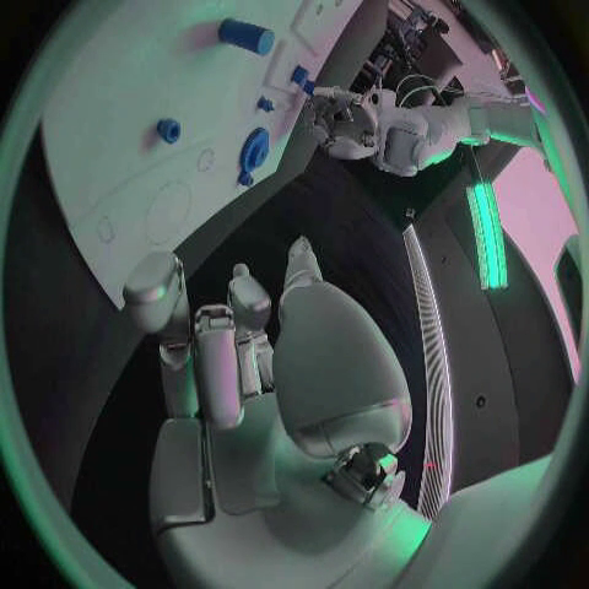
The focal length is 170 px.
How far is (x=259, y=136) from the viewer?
0.648ft

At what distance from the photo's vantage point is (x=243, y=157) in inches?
8.03

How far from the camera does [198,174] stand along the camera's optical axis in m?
0.15

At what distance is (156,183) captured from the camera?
0.11 meters

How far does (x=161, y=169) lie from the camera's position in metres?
0.10

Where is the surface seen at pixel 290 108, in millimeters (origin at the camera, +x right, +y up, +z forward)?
(-2, 269, 228)

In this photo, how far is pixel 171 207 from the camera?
144 millimetres

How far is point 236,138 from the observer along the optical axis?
172 millimetres

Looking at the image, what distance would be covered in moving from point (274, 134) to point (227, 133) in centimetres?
13.3

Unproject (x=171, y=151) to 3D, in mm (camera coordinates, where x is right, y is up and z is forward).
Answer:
(-107, 101, 102)

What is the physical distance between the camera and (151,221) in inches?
4.96

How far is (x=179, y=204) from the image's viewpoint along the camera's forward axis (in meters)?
0.15

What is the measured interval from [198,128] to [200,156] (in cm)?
3.1

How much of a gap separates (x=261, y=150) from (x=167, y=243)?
0.18m

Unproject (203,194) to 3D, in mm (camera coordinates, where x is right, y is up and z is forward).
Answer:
(-117, 105, 186)
